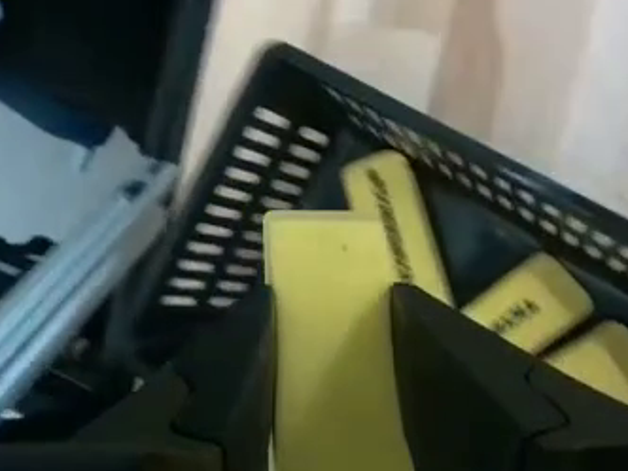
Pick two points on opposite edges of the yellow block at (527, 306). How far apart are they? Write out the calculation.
Actual size ≈ 2.3 cm
Edge pixels: (506, 277), (553, 341)
Apparent size = √((553 − 506)² + (341 − 277)²) = 79 px
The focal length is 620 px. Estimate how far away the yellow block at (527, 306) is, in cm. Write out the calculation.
Distance = focal length × actual size / apparent size = 620 × 2.3 / 79 = 18.1 cm
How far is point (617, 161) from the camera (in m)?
0.19
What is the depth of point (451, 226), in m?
0.21
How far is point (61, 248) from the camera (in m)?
0.23
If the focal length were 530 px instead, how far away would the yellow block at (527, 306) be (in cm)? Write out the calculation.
Distance = focal length × actual size / apparent size = 530 × 2.3 / 79 = 15.4 cm
